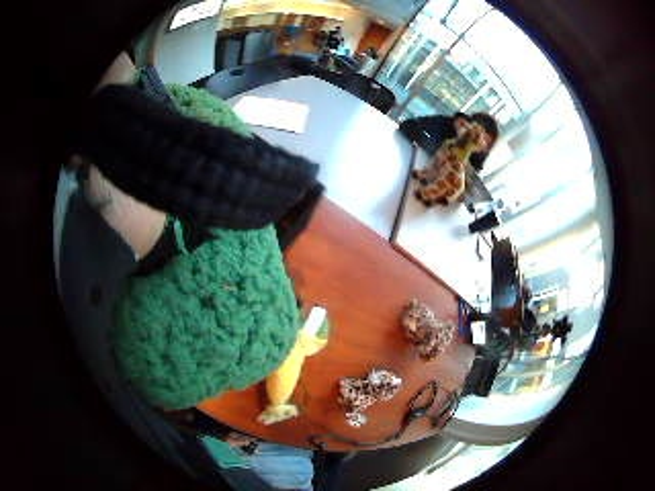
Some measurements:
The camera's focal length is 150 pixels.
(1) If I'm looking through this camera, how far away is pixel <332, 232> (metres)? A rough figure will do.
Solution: 0.39 m
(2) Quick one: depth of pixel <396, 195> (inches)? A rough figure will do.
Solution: 20 in
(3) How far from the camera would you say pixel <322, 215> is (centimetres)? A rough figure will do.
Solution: 39 cm
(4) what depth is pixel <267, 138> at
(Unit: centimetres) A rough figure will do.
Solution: 41 cm
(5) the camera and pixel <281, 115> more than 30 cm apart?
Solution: yes
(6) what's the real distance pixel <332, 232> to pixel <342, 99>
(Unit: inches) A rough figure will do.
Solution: 29 in
